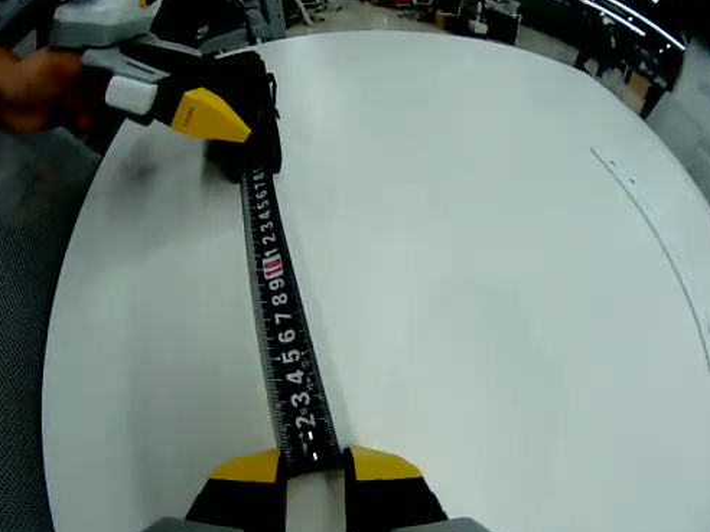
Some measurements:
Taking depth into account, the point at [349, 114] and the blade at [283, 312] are 21.0 centimetres apart.
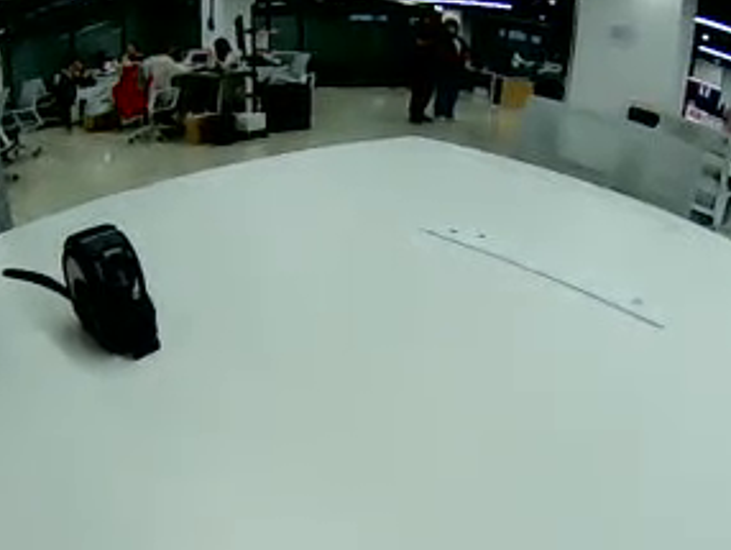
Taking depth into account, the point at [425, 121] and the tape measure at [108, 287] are 586.5 centimetres apart.
